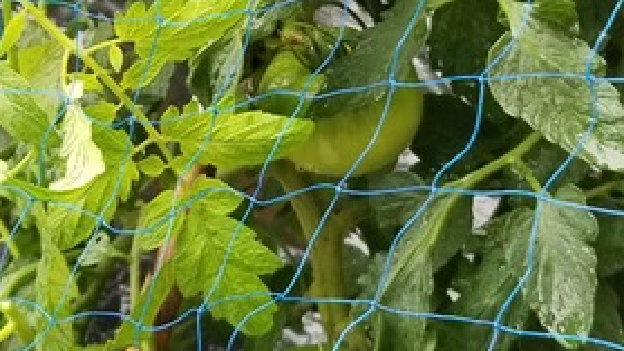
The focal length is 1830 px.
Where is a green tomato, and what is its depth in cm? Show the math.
Position in the image: (345, 128)
Edge pixels: (258, 90), (408, 146)
Size in the image = sqrt((408 - 258)^2 + (146 - 90)^2) = 160 px
Real size ≈ 7.0 cm
Depth = focal length * real size / size in the image = 1830 * 7.0 / 160 = 80.1 cm
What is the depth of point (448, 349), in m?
0.822
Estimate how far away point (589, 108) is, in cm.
72.9
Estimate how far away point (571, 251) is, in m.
0.730
